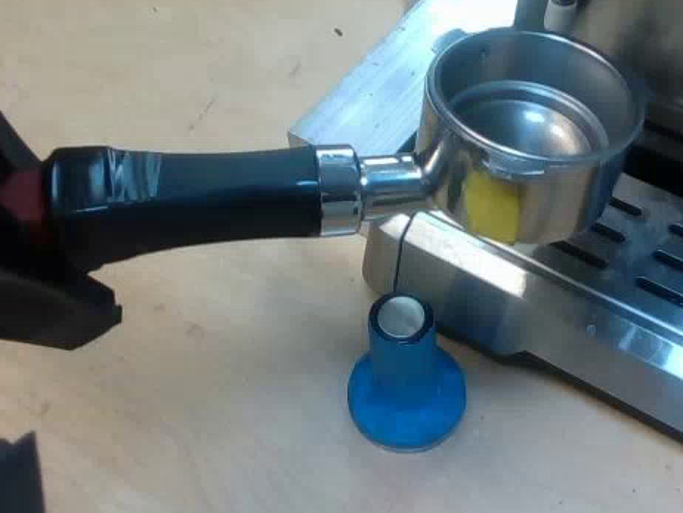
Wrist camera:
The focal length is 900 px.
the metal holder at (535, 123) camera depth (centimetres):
27.2
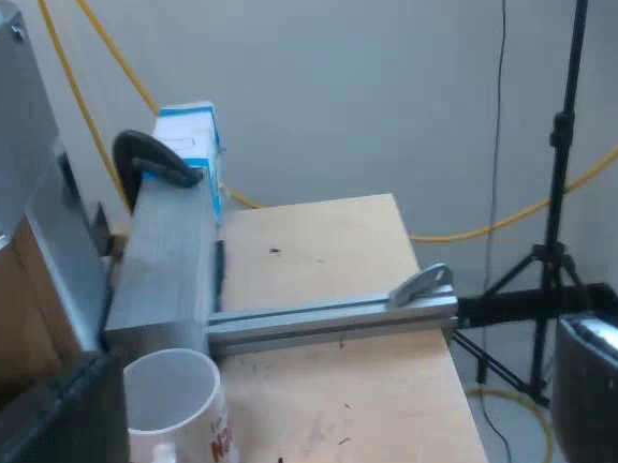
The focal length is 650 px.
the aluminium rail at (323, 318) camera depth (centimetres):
62.3
